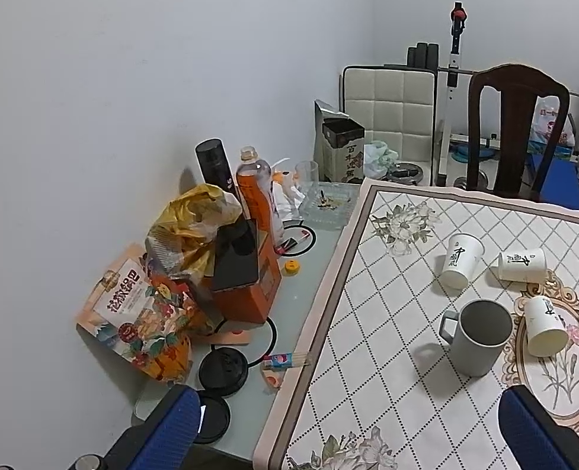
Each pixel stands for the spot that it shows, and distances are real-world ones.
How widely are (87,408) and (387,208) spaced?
750 millimetres

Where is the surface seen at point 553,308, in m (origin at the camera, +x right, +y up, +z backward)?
(0.437, -0.113, -0.483)

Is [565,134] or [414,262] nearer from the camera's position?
[414,262]

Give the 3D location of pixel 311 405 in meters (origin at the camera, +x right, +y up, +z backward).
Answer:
(0.028, -0.259, -0.512)

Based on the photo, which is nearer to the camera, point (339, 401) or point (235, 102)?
point (339, 401)

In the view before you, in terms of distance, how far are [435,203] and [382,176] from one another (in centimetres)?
66.0

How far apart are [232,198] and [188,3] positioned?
0.412 metres

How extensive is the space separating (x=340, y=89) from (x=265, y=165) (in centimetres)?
102.9

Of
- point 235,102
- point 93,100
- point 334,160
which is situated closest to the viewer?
point 93,100

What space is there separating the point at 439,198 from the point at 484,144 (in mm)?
1832

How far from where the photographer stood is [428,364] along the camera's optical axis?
20.65 inches

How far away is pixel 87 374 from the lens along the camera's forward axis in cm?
48.6

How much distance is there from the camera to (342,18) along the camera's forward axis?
4.742ft

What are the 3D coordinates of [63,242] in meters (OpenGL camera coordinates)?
(-0.327, 0.000, -0.450)

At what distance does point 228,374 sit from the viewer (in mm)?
568

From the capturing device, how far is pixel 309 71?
120.5 cm

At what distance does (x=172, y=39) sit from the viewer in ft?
1.933

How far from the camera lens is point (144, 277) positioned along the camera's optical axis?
0.567 m

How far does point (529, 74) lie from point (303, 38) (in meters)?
0.852

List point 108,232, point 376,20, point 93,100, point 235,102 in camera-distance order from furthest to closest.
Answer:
1. point 376,20
2. point 235,102
3. point 108,232
4. point 93,100

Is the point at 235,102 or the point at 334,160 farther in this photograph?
the point at 334,160

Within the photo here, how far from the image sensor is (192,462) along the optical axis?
23.71 inches

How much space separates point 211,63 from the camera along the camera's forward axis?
711mm
